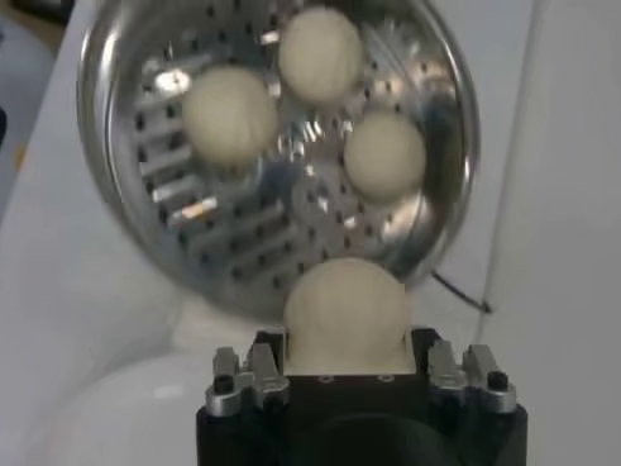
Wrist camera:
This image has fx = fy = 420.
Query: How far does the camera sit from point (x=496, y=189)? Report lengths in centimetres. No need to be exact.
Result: 59cm
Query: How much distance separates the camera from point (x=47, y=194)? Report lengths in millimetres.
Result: 450mm
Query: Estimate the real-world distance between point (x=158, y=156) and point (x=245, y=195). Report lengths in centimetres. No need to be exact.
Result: 8cm
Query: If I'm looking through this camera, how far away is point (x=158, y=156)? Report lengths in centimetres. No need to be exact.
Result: 34cm
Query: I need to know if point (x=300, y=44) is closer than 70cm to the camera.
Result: yes
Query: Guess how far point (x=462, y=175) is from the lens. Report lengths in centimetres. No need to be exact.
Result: 34cm
